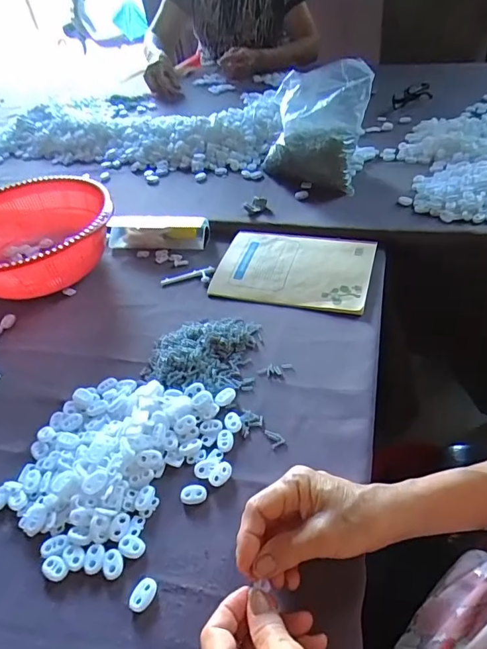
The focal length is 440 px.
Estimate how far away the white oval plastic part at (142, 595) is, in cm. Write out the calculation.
Edge pixels: (152, 578), (132, 612)
True size ≈ 2.9 cm
Size in pixels = √((152 - 132)² + (612 - 578)²) = 39 px
Depth = focal length · true size / size in pixels = 440 · 2.9 / 39 = 32.7 cm
